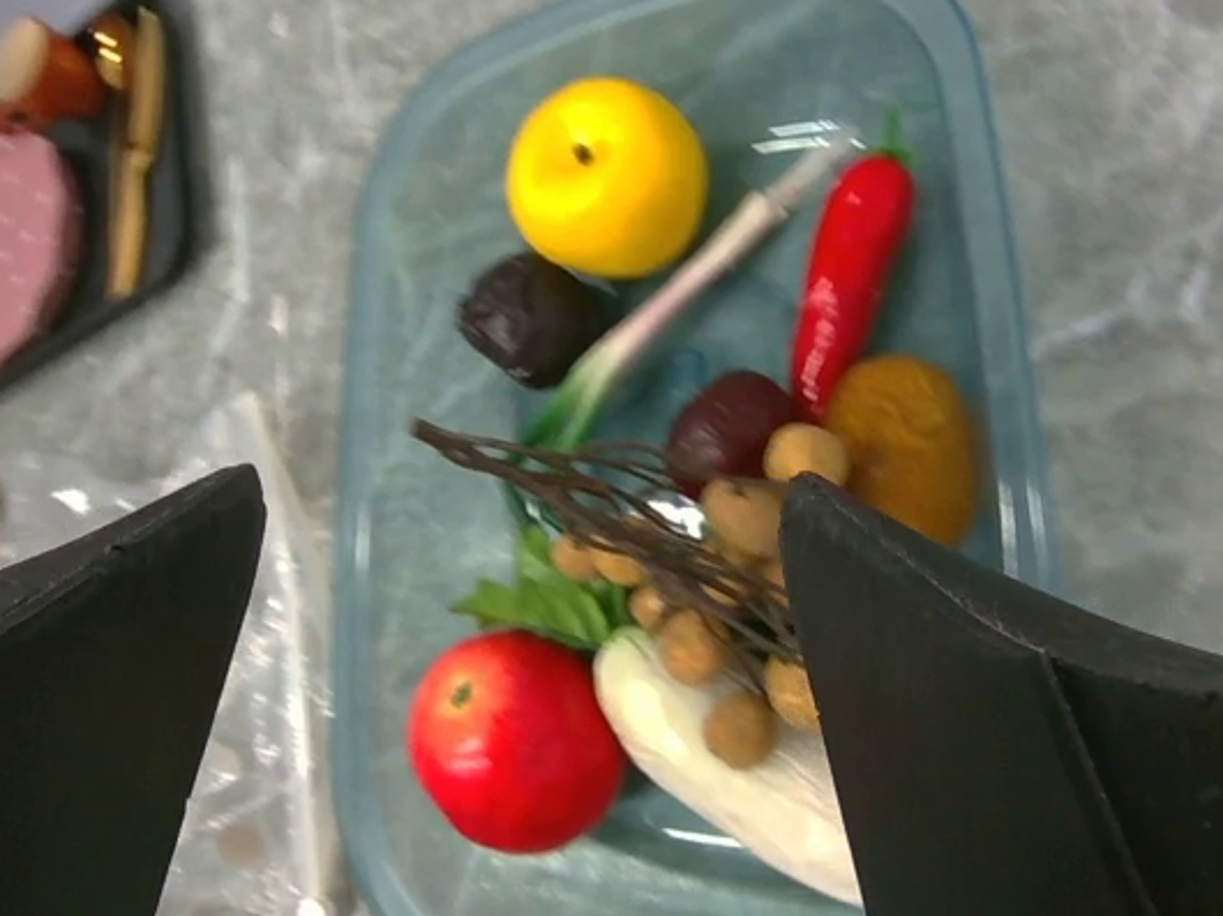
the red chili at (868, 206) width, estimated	2.9 cm
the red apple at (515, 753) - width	7.0 cm
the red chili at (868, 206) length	10.7 cm
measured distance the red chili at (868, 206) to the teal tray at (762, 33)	11.6 cm
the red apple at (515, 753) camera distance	31.0 cm
